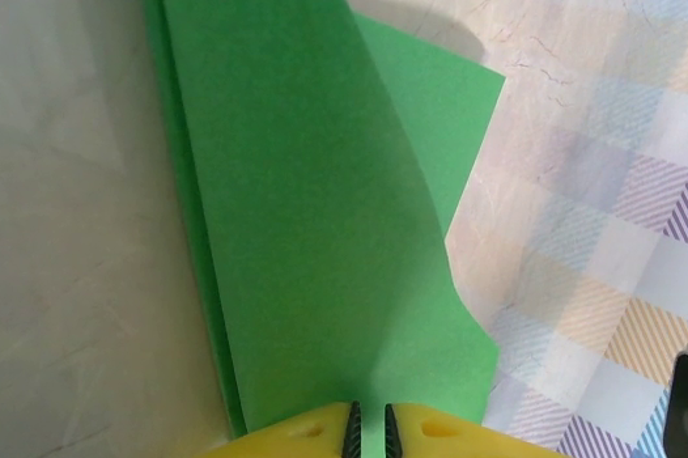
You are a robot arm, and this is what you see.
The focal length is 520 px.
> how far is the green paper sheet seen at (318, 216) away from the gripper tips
around 42 millimetres
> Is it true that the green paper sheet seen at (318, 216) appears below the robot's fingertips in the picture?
no
